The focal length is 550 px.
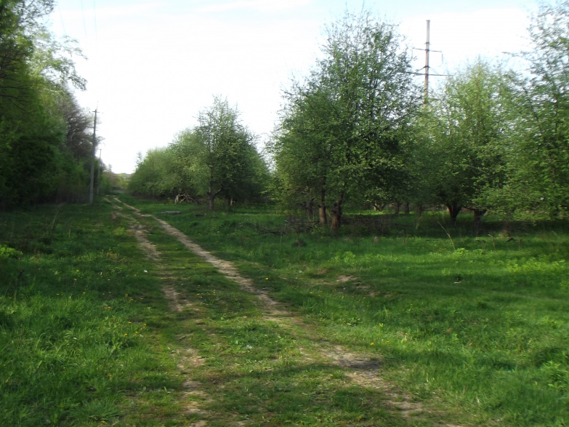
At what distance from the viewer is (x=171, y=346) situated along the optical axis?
796cm

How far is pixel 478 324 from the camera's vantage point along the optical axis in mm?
9528

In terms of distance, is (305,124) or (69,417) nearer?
(69,417)

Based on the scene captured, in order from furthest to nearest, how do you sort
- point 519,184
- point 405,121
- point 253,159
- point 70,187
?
point 70,187 > point 253,159 > point 405,121 > point 519,184

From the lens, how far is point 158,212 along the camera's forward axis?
148 feet

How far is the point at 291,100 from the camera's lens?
24.3 meters

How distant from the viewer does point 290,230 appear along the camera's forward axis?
24.4 meters

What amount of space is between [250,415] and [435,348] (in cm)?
361

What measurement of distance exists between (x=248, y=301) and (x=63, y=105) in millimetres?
58526

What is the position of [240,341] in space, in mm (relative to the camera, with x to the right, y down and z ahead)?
(-660, 1865, 8268)

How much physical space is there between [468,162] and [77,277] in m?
19.2

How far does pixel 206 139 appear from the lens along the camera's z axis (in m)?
43.3

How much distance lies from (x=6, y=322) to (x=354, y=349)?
5.15 meters

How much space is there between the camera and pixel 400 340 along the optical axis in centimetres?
876

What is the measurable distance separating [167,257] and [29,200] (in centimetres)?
2895

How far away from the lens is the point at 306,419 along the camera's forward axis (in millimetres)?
5541

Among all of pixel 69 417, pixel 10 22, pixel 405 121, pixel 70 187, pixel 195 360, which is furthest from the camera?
pixel 70 187

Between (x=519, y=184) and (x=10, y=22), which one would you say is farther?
(x=519, y=184)

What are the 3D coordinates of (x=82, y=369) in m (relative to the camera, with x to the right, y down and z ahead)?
(-2.40, 1.84, 6.63)

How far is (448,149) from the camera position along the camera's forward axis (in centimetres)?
2656

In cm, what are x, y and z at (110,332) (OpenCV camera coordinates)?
(-258, 176, 825)

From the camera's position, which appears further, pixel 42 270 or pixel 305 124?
pixel 305 124

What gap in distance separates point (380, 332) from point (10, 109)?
18.1 meters
